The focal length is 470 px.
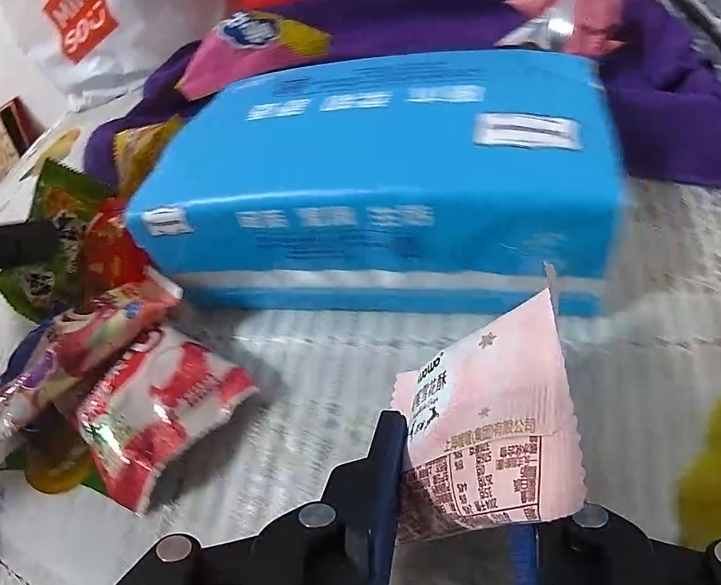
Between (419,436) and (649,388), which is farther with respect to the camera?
(649,388)

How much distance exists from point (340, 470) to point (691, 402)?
0.337 feet

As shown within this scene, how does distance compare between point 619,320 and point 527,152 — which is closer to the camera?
point 527,152

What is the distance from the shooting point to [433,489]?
0.08 metres

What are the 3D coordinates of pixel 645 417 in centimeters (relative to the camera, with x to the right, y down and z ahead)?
(8.0, 3.6, 11.3)

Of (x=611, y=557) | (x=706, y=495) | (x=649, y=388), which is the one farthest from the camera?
(x=649, y=388)

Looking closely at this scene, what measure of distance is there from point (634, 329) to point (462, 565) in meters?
0.09

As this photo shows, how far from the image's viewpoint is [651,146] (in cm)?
16.2

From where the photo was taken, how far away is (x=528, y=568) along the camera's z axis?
2.57 inches

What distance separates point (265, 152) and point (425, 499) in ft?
0.35

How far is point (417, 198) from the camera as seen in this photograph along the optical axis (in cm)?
11.4

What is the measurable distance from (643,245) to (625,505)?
0.10 meters

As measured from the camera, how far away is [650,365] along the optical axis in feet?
0.40

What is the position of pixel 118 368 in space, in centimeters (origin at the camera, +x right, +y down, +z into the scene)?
(-8.1, 2.4, 14.0)

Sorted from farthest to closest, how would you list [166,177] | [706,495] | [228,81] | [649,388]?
[228,81] > [166,177] > [649,388] > [706,495]

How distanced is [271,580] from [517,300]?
0.11 m

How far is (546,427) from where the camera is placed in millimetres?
69

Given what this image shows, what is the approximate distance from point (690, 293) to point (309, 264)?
12.9 centimetres

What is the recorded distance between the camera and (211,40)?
23.1 cm

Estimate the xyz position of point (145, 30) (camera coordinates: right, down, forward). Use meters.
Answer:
(-0.217, -0.245, 0.368)

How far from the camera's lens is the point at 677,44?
0.17 m

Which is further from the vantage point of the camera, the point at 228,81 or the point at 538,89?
the point at 228,81

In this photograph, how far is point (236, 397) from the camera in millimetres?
139
